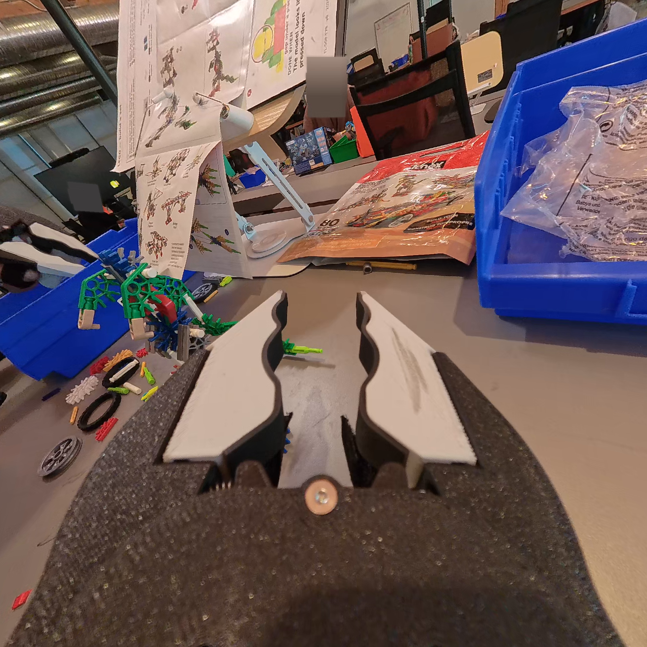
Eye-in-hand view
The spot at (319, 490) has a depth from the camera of 5.4 centimetres.
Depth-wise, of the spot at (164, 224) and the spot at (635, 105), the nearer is the spot at (635, 105).
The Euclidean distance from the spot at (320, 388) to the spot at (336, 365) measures 2.4 centimetres.
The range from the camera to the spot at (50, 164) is 487.3 centimetres.
